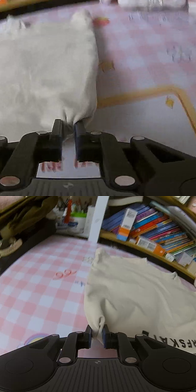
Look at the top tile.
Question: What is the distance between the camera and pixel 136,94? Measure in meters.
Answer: roughly 0.256m

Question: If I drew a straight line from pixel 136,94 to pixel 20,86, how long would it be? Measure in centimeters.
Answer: roughly 16.6cm

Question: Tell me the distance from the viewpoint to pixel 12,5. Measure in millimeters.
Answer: roughly 443mm

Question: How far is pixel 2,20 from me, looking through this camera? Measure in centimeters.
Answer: roughly 45.1cm

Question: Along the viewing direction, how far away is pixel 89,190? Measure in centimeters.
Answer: roughly 5.7cm

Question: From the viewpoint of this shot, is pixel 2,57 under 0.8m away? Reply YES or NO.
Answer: YES

